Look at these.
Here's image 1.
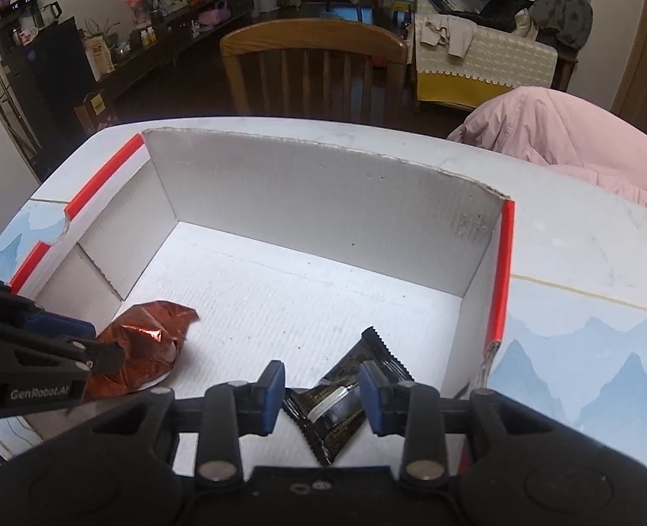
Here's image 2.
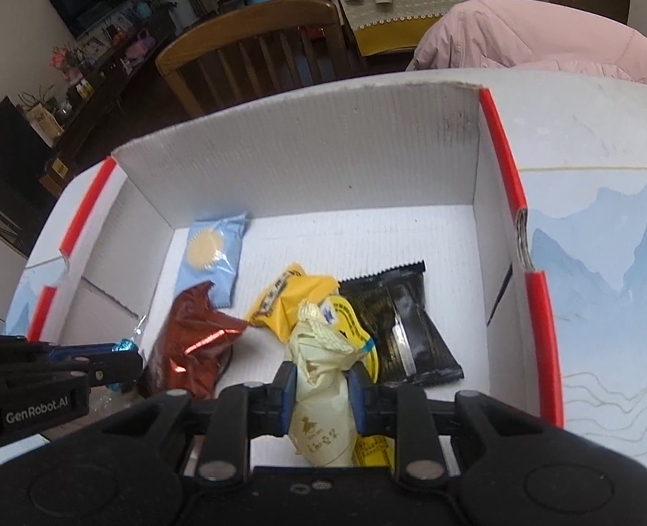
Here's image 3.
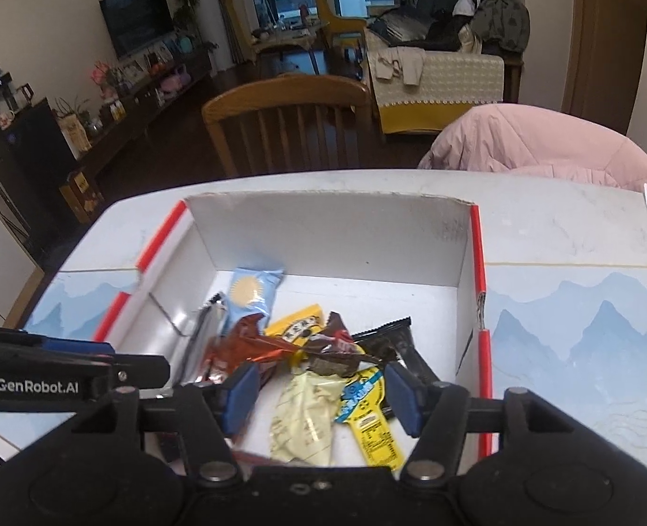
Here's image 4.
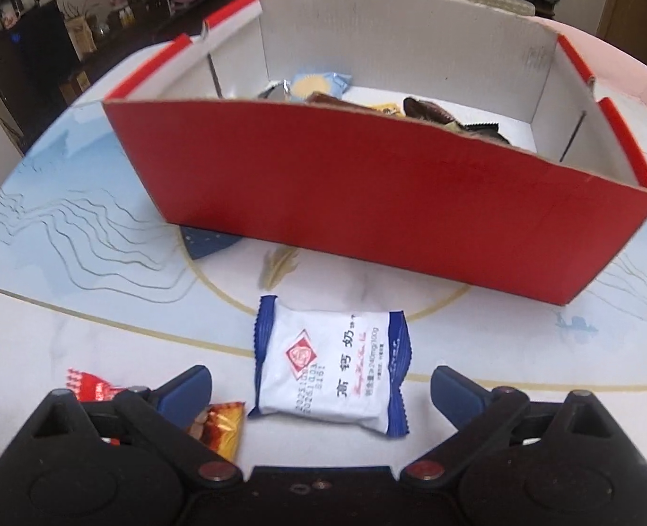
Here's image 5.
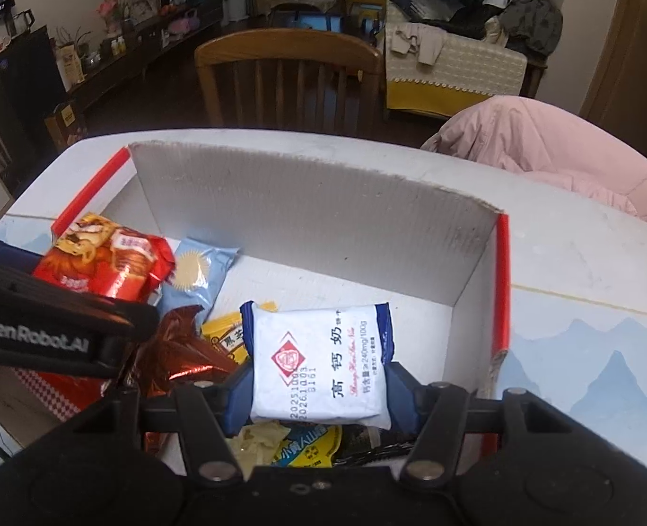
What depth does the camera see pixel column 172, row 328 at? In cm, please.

about 21.5 centimetres

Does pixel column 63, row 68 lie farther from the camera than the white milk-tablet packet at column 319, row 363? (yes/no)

yes

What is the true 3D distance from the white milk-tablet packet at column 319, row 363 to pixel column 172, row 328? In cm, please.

about 12.3 centimetres

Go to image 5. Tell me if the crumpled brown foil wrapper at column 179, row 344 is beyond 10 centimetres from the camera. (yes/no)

yes

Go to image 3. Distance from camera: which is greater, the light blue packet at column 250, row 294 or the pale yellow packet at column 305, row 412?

the light blue packet

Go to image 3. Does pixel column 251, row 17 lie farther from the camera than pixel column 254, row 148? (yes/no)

yes

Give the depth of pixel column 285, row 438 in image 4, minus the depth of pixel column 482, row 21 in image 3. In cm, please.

-121.9 centimetres

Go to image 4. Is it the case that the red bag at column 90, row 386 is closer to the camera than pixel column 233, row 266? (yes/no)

yes

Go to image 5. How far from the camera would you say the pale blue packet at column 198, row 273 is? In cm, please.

about 27.2 centimetres

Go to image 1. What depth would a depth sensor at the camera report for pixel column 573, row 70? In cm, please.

about 126.2 centimetres

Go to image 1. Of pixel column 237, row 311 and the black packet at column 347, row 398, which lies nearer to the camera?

the black packet at column 347, row 398

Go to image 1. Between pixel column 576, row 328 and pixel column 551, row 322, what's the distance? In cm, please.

about 2.8 centimetres

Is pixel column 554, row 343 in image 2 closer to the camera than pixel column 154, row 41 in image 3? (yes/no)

yes

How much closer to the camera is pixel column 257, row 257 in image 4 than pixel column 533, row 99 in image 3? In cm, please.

139.4 centimetres

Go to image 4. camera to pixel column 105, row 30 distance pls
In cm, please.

about 190.3 centimetres

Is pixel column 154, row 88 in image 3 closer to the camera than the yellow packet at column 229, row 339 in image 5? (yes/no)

no

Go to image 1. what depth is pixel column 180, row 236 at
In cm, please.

about 31.8 centimetres

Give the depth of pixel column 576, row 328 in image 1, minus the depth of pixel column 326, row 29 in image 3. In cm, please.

-321.8 centimetres

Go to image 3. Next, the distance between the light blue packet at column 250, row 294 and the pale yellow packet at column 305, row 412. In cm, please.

about 15.6 centimetres

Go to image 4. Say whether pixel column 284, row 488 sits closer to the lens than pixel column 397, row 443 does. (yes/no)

yes

